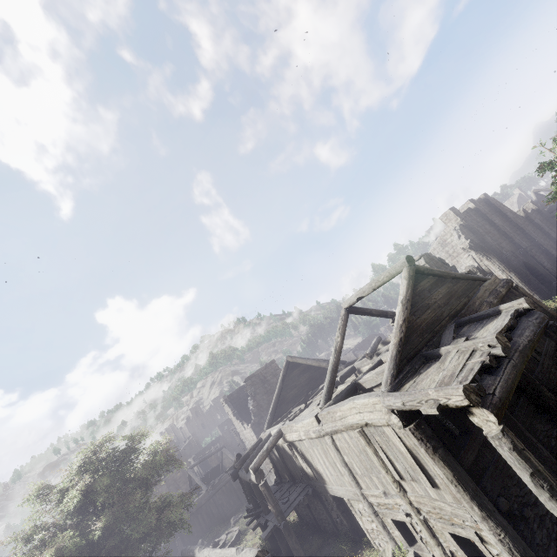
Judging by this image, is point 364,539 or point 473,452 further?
point 364,539

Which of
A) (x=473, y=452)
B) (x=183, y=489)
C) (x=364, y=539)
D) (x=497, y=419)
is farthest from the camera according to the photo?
(x=183, y=489)

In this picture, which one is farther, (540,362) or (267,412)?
(267,412)

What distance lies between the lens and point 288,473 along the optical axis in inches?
637

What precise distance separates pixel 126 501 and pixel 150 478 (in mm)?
3425

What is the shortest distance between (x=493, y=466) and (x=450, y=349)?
2991 mm

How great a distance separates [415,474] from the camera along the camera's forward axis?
7746 millimetres

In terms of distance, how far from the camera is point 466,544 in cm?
738

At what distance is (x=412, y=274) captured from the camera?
33.9ft

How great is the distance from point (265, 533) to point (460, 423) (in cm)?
1131

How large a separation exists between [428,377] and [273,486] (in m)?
17.5

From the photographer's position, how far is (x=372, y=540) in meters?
10.9

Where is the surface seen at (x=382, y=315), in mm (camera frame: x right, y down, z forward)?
(5736, 2040, 15359)

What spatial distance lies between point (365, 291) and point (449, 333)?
4317 mm

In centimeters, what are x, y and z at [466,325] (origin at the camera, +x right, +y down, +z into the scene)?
(645, 159, 953)

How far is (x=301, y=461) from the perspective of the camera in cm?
1417

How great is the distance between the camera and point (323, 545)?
13.8m

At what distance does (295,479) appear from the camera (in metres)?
16.0

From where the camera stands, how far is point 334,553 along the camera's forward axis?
39.6ft

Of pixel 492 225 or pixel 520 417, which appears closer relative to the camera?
pixel 520 417

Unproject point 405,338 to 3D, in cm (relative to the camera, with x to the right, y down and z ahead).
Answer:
(411, 196, 903)

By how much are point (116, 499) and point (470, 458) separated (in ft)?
57.8

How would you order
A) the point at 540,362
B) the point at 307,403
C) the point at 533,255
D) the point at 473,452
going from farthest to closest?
1. the point at 533,255
2. the point at 307,403
3. the point at 540,362
4. the point at 473,452
